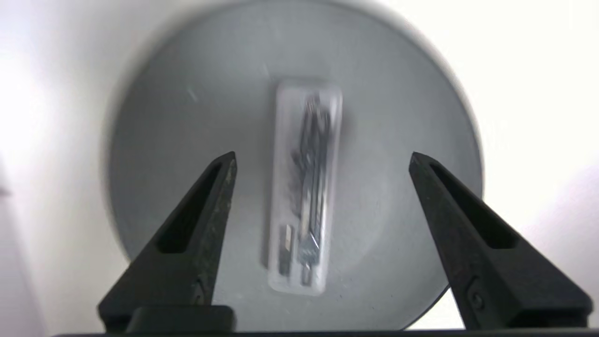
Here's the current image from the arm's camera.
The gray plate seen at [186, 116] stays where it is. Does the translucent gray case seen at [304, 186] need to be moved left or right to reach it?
left
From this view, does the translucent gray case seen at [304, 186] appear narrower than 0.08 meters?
Yes
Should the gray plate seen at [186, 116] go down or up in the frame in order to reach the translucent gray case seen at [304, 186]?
down
